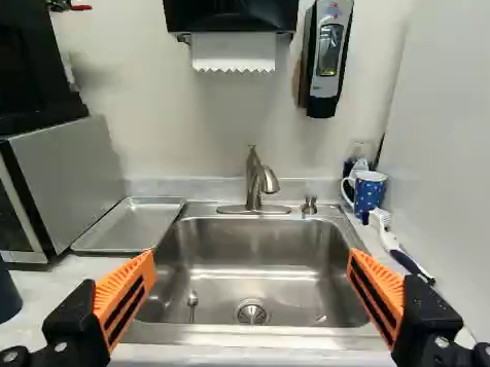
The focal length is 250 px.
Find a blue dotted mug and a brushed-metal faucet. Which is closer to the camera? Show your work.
Blue dotted mug: at (371, 182), depth ~ 73.8 cm
Brushed-metal faucet: at (261, 179), depth ~ 62.9 cm
Compare the depths: 62.9 < 73.8
Closer: brushed-metal faucet
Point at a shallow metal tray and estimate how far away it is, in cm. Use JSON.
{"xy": [133, 228], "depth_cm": 77.4}
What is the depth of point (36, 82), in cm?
56.8
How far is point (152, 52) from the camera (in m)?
0.758
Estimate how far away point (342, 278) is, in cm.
74.2
